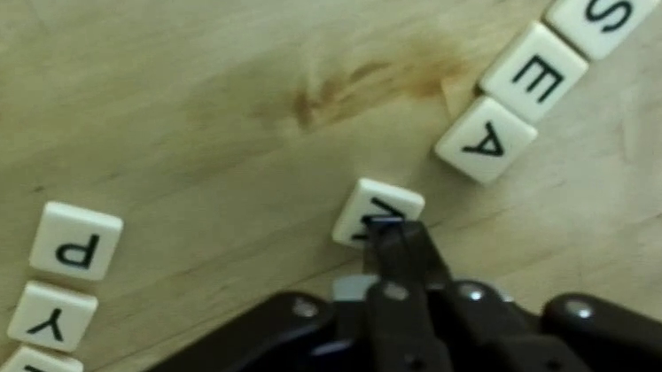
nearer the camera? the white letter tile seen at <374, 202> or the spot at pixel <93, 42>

Pretty sure it's the spot at pixel <93, 42>.

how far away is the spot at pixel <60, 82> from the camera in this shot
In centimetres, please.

Looks like 13.6 centimetres.

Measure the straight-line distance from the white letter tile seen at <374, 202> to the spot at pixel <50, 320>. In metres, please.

My estimate is 0.090 metres.

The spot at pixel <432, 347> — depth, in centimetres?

I'd estimate 10.3 centimetres.

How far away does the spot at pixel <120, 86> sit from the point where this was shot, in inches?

Maybe 5.5 inches.

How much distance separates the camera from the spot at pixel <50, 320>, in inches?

Looks like 6.4 inches.

